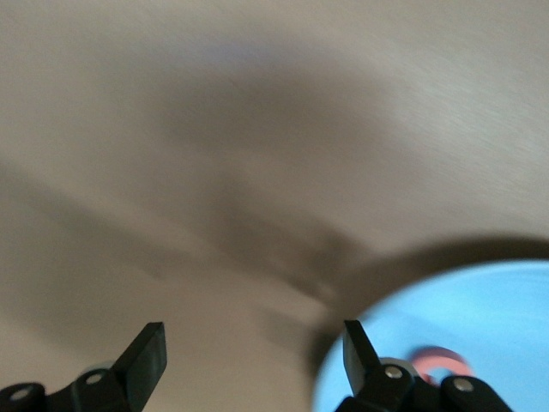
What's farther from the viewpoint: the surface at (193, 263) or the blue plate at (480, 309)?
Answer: The surface at (193, 263).
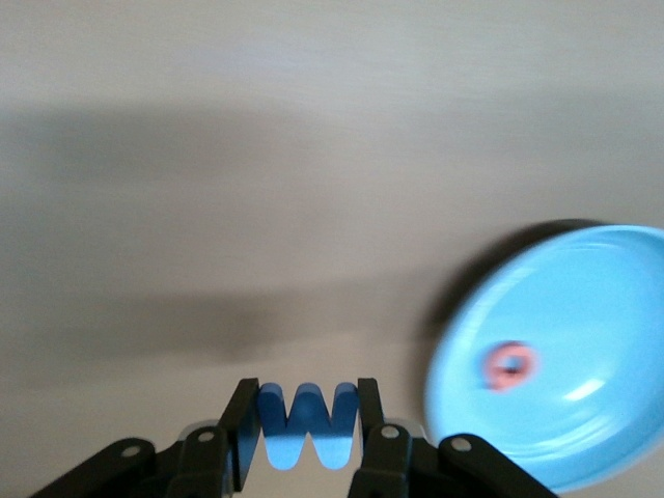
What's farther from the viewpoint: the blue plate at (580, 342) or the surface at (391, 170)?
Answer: The blue plate at (580, 342).
